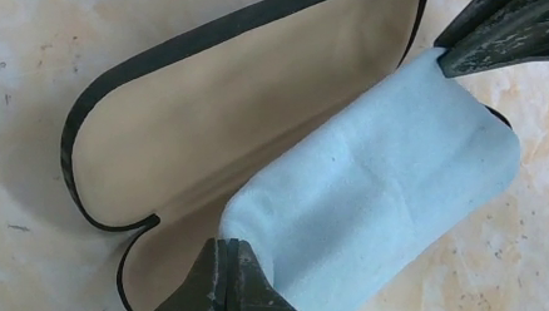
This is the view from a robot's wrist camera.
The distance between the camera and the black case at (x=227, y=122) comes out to 19.3 cm.
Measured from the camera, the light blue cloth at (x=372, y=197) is 17.4 cm away.
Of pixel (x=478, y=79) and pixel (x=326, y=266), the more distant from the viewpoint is pixel (x=478, y=79).
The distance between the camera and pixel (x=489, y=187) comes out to 19.3 cm.
